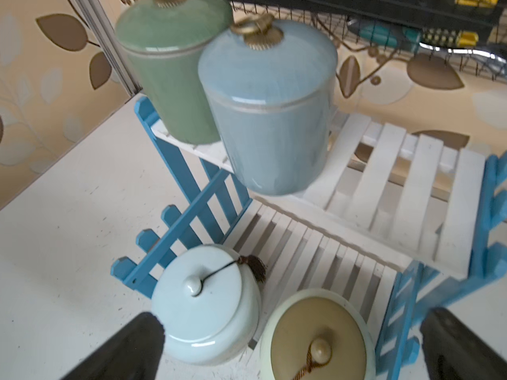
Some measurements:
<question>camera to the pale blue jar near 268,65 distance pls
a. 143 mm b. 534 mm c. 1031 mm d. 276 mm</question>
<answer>a</answer>
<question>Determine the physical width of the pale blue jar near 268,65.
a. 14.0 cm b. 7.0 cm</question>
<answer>b</answer>
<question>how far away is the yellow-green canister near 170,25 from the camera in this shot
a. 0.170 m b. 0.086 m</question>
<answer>a</answer>
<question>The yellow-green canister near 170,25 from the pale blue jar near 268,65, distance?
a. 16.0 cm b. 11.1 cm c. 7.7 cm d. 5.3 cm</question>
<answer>c</answer>
